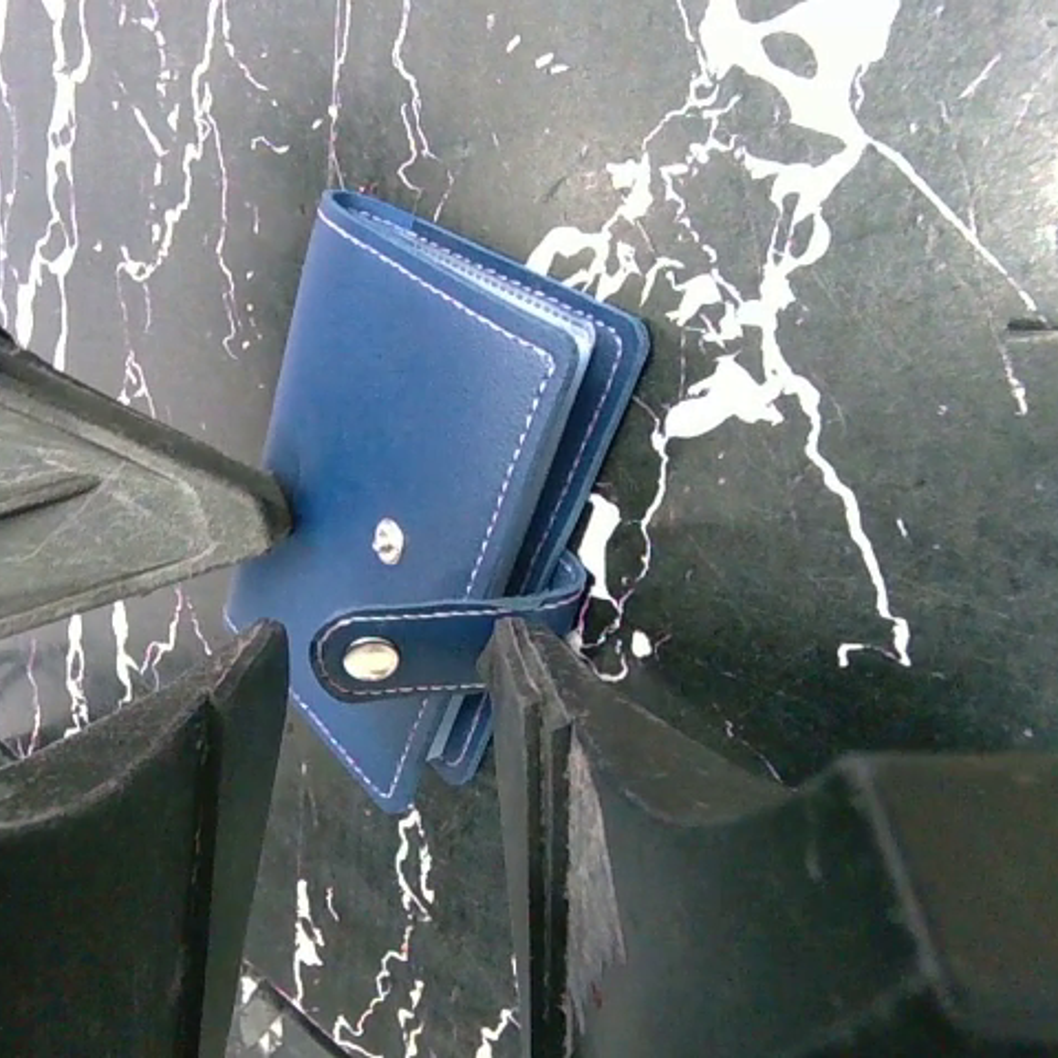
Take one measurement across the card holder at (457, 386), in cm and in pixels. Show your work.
Actual size ~ 10.9 cm
Opposite edges: (354, 774), (490, 251)
Size in pixels = sqrt((490 - 354)**2 + (774 - 251)**2) = 540 px
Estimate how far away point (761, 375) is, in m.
0.132
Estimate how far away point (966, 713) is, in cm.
12.1
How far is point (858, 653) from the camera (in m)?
0.129
